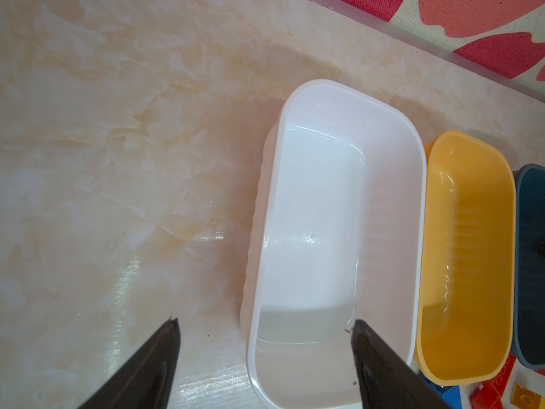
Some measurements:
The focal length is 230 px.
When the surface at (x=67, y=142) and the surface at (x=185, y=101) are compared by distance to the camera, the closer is the surface at (x=67, y=142).
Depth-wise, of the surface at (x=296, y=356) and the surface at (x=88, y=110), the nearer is the surface at (x=88, y=110).
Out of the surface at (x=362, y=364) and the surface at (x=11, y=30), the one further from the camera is the surface at (x=11, y=30).
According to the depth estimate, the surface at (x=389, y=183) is 242 millimetres from the camera.
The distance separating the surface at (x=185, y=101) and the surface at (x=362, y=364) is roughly 219 millimetres.
